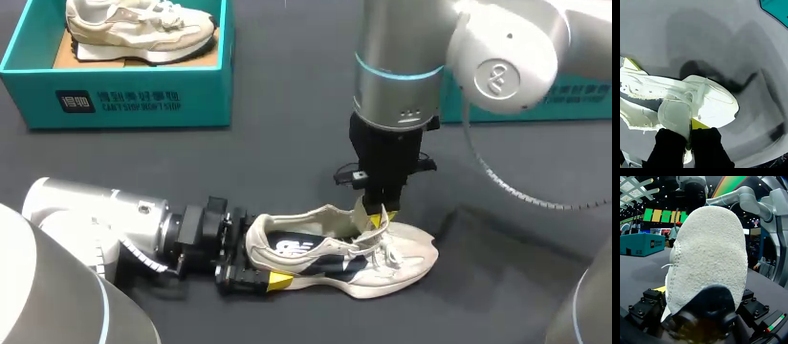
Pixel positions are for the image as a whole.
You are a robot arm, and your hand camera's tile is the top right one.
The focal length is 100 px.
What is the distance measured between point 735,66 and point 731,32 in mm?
77

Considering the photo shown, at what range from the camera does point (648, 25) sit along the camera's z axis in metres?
0.172

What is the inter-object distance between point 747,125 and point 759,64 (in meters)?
0.167

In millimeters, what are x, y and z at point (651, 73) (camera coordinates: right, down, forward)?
(-115, -23, 194)

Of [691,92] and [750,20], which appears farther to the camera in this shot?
[750,20]

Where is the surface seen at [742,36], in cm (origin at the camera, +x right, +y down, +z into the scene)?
(9.5, -11.0, 20.0)

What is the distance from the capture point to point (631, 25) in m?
0.163

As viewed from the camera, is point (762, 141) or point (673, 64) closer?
point (673, 64)

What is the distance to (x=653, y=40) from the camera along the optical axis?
0.181 m

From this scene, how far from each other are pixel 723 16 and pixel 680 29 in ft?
0.352

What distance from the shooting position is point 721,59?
0.205m

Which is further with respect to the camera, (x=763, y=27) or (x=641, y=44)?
(x=763, y=27)

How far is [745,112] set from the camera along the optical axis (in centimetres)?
23.6

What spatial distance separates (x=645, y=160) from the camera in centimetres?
24.5

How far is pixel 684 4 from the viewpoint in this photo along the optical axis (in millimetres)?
172

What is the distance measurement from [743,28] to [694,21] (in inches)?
4.69

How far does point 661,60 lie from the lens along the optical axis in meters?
0.192

